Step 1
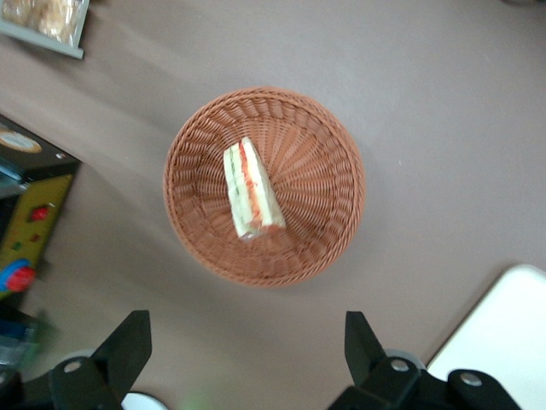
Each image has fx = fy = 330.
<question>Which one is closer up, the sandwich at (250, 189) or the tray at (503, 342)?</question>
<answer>the sandwich</answer>
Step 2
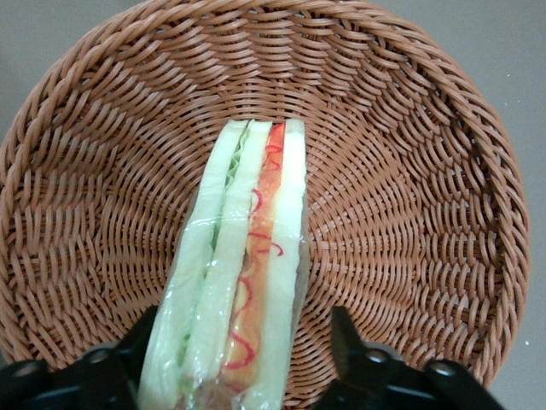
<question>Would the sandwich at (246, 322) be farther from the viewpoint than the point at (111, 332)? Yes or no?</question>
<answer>no</answer>
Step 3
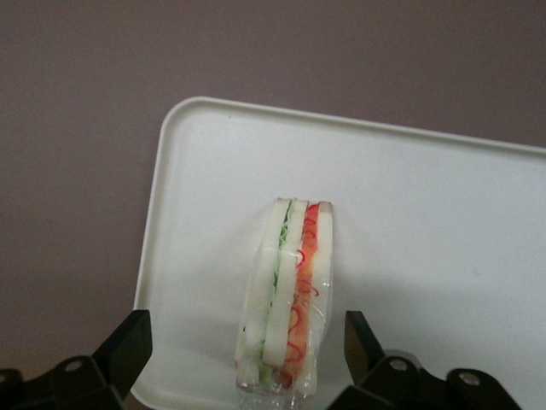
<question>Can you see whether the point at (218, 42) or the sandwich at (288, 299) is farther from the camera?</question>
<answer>the point at (218, 42)</answer>
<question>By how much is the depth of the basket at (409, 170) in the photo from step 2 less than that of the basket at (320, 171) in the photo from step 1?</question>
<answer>29.2 cm</answer>
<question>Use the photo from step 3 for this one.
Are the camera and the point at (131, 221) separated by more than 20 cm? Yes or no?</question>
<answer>yes</answer>
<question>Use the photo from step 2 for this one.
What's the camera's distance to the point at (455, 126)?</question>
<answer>around 17.9 cm</answer>
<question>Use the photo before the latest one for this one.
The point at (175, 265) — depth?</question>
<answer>around 13.3 cm</answer>
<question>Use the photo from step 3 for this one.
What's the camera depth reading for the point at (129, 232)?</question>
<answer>around 29.0 cm</answer>
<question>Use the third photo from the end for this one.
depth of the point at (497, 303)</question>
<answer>around 54.8 cm</answer>
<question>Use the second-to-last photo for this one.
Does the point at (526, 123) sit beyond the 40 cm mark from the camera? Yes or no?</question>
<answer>no</answer>
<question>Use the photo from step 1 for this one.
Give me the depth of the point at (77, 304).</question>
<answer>around 61.4 cm</answer>
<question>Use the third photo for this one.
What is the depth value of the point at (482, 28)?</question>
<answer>around 27.3 cm</answer>
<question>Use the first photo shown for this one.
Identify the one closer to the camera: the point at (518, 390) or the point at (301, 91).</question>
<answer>the point at (301, 91)</answer>
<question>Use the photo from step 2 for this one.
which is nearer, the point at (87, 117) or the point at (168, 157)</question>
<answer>the point at (87, 117)</answer>
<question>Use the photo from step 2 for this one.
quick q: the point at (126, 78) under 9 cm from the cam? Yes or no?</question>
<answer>no</answer>
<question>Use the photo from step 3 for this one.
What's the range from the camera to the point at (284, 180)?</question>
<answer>around 28.0 cm</answer>
